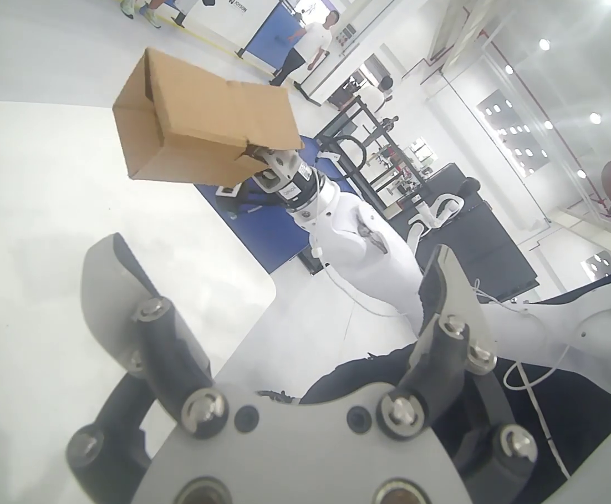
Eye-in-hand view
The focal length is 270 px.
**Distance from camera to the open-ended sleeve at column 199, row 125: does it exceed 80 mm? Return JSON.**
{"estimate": true}

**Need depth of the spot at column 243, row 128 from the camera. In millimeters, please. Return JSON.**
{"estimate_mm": 222}

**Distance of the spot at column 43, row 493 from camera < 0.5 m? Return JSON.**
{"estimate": true}

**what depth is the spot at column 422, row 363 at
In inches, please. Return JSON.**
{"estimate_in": 2.9}

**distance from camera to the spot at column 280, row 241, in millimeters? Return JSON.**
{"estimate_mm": 769}

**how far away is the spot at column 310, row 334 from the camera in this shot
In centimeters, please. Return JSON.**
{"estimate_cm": 177.6}

